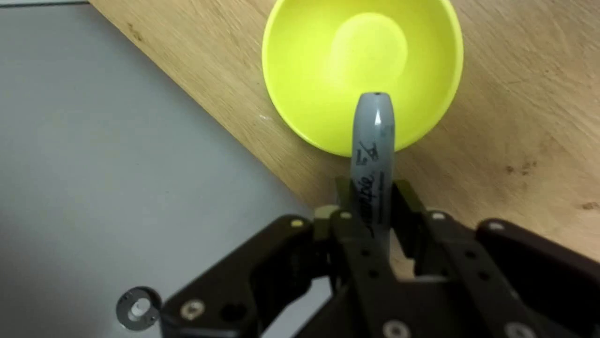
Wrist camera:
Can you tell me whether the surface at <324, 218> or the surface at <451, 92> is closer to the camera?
The surface at <324, 218>

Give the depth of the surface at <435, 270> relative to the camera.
4.3 inches

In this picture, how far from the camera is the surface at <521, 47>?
11.9 inches

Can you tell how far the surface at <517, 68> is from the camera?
12.3 inches

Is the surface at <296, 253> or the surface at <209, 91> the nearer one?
The surface at <296, 253>

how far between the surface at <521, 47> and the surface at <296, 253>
12.0 inches

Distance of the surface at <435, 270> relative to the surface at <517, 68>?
11.1 inches

